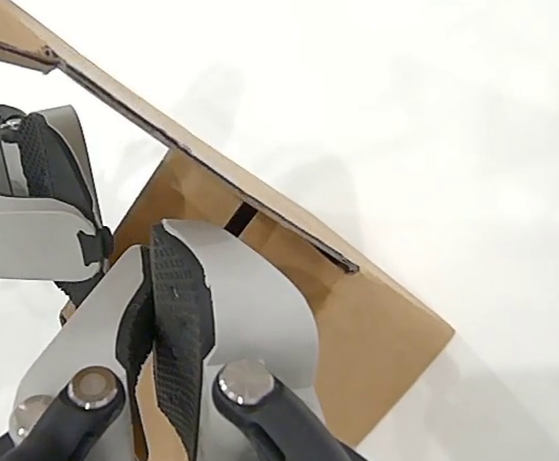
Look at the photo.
### Length of the straight line joining the carton located at 371,347 and pixel 534,142 in cm?
9.5 centimetres

### Straight-line distance, pixel 326,88 to pixel 8,407 in cm?
27.5 centimetres

### Which is further off, pixel 436,270 or the carton located at 371,347?
pixel 436,270

### depth from camera for pixel 89,313
I need it in cm.
10.0 centimetres

### More than 25 centimetres between the camera and pixel 542,337?
no

### From where the camera stands, is pixel 326,88 or pixel 534,142 closer?
pixel 534,142

### Could you check if pixel 59,253 is closer to the camera than 30 centimetres?
yes

### What's the depth to pixel 8,407 in cm?
30.8 centimetres

